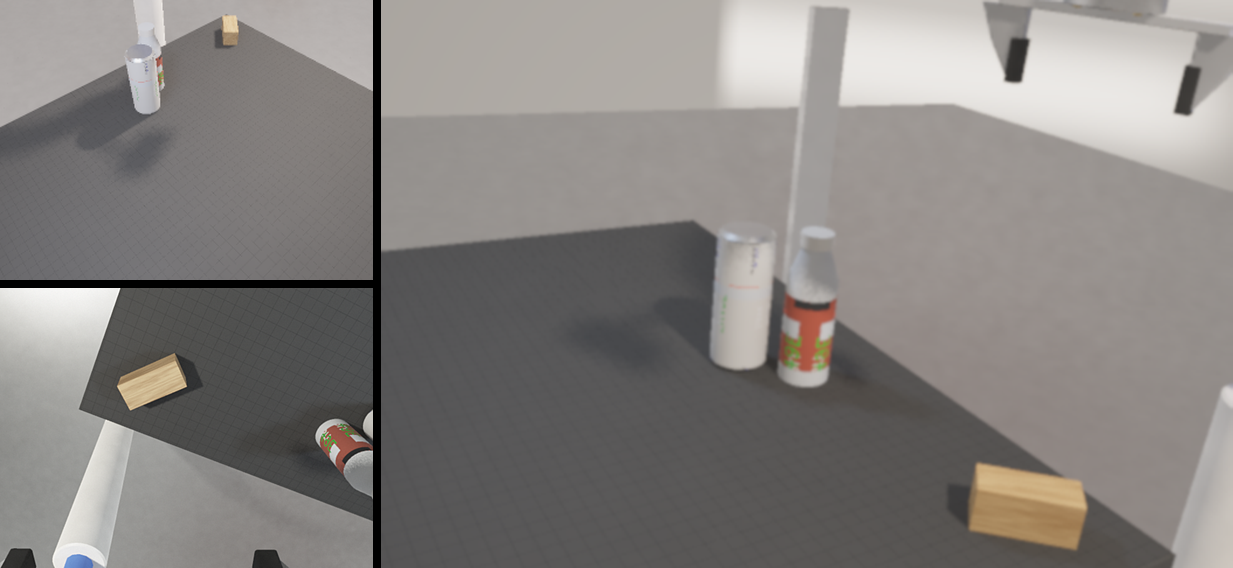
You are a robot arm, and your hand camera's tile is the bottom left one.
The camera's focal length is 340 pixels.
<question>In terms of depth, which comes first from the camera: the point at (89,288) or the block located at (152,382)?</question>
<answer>block located at (152,382)</answer>
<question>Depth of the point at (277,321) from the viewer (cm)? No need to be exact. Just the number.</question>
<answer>41</answer>
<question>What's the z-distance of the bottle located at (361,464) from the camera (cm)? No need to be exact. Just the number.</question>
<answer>39</answer>
